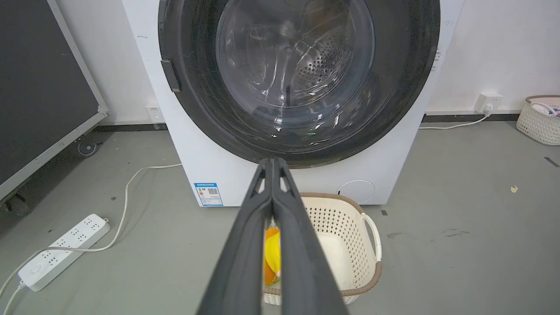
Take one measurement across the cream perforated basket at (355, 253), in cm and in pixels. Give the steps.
Physical size ≈ 23.0 cm
Edges: (331, 194), (370, 289)
Apparent size = √((370 - 331)² + (289 - 194)²) = 103 px
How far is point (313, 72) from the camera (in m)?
0.466
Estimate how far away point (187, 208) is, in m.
0.753
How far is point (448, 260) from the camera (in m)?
0.555
